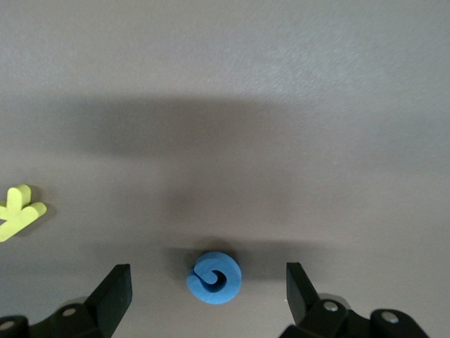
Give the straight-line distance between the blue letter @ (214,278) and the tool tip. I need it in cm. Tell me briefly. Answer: Roughly 0.6 centimetres.
